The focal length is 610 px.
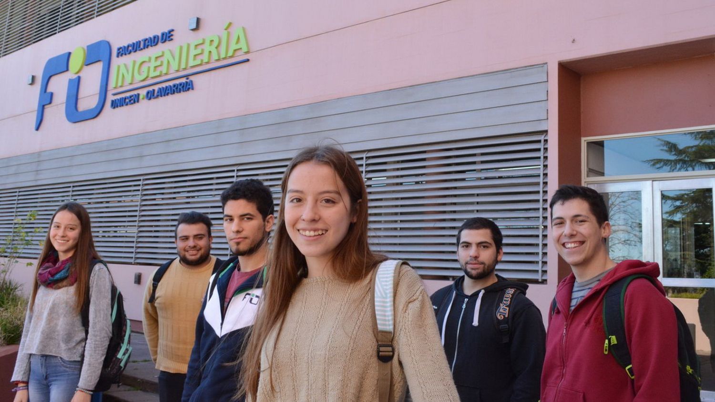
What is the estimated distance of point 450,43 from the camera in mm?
8422

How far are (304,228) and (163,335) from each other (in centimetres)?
309

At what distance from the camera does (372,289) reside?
2.00 m

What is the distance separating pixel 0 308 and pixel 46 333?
15.6 feet

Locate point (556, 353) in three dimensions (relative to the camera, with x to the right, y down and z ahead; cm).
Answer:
(101, 78, 312)

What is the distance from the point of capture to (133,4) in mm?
13875

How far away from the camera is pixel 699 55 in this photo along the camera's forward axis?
700cm

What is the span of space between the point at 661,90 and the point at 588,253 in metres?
4.91

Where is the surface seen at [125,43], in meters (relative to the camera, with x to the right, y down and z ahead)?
(-5.27, -3.57, 13.88)

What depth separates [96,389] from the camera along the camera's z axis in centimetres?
419

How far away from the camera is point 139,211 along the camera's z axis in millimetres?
12945

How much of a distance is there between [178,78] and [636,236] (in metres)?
9.11

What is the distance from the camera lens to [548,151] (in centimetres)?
742

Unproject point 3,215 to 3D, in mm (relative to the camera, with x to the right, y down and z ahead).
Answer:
(-9776, 402, 16906)

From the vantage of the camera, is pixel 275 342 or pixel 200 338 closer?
pixel 275 342

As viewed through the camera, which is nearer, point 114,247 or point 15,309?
point 15,309

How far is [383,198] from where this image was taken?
8977 millimetres

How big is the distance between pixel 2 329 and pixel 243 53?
6.18m

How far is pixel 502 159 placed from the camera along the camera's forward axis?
26.0 ft

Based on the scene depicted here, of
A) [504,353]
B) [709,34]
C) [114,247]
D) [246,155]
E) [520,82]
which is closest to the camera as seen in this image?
[504,353]

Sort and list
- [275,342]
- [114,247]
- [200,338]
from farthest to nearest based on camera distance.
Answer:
1. [114,247]
2. [200,338]
3. [275,342]

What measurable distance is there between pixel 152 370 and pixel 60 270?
14.4 feet

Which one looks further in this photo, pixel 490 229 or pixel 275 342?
pixel 490 229
